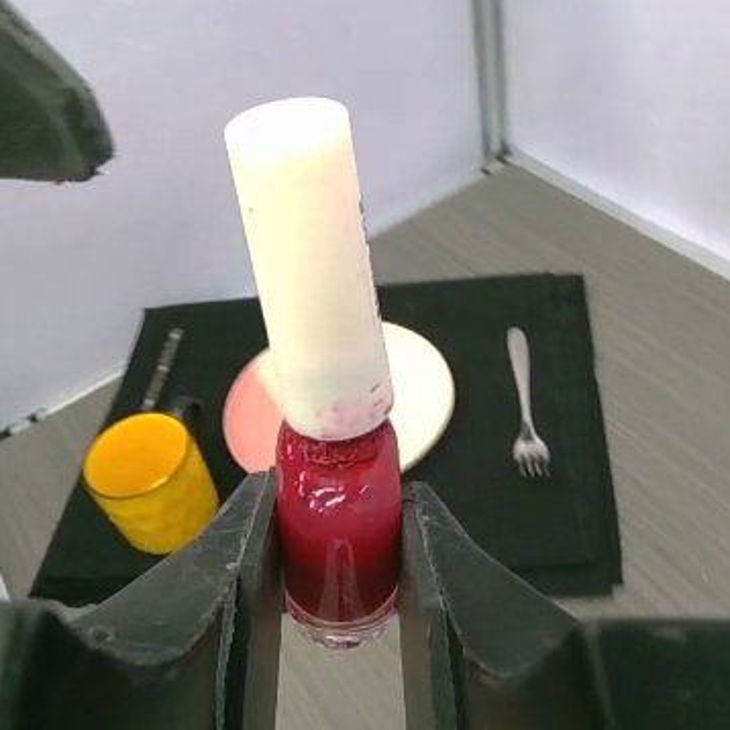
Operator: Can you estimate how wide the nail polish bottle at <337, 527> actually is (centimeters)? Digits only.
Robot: 1.6
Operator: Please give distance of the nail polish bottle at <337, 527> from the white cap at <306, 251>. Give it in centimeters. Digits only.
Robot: 4.2
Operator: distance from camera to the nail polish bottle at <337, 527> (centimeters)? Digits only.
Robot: 11.8
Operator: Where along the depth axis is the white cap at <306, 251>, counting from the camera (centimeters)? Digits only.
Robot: 9.7
